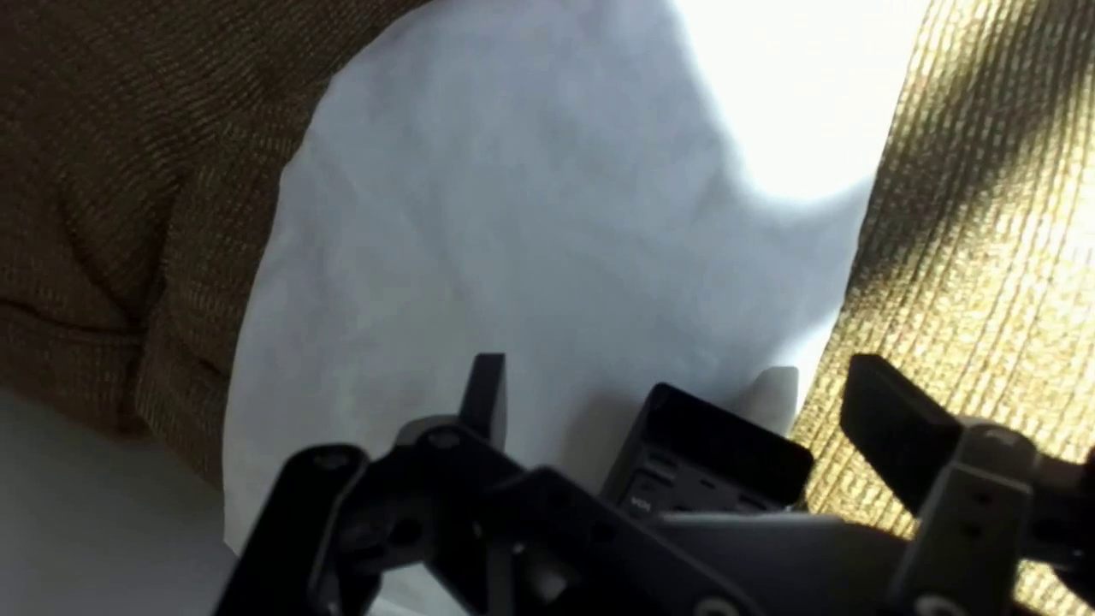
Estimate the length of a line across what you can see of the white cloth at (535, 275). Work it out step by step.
Physical size ≈ 19.7 cm
Edges: (257, 275), (847, 275)
Apparent size = 847 - 257 = 590 px
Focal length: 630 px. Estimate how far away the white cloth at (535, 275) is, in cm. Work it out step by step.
Depth = focal length · physical size / apparent size = 630 · 19.7 / 590 = 21.0 cm
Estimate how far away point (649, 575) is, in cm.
7.4
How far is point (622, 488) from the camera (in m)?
0.17
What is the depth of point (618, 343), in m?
0.19
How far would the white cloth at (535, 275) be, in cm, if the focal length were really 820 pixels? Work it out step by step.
Depth = focal length · physical size / apparent size = 820 · 19.7 / 590 = 27.4 cm
